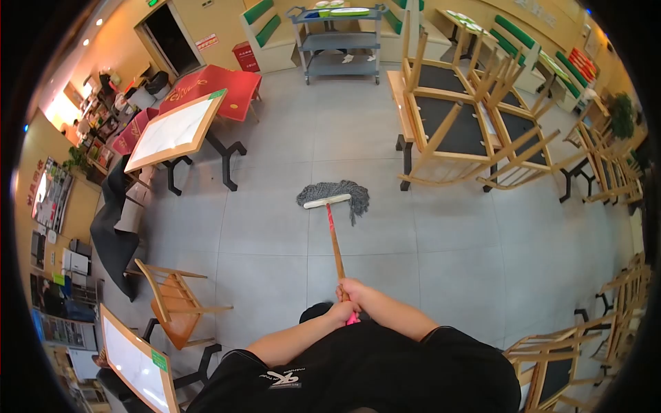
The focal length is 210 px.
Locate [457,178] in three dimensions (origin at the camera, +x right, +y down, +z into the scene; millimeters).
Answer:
(652, -207, 1014)

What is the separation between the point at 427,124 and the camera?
2.977 ft

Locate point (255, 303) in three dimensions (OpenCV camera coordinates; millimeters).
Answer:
(-581, 612, 1301)

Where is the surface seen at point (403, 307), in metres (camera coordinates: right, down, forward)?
(0.148, 0.211, 0.437)

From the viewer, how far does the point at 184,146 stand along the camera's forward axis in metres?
1.000

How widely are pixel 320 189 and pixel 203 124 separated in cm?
96.7

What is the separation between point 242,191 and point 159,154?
779mm

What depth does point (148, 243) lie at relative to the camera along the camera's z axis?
1514mm

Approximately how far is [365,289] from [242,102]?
173.4 cm

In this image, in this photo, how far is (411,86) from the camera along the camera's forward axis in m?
0.815

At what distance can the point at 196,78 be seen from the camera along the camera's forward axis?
1.339 metres

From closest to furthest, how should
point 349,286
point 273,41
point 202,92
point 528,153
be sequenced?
point 349,286
point 528,153
point 202,92
point 273,41

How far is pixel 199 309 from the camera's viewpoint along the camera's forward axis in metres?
0.949

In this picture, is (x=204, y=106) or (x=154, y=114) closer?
(x=204, y=106)

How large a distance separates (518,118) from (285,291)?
5.883ft

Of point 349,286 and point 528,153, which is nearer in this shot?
point 349,286

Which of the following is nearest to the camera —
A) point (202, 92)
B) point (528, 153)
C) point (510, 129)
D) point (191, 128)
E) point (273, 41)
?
point (528, 153)

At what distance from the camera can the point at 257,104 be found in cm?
192.7

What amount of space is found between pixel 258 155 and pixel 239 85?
0.689 metres

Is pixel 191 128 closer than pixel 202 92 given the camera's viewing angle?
Yes

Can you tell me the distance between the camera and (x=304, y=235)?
4.949ft

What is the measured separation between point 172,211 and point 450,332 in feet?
8.741

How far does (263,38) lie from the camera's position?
1.664 metres
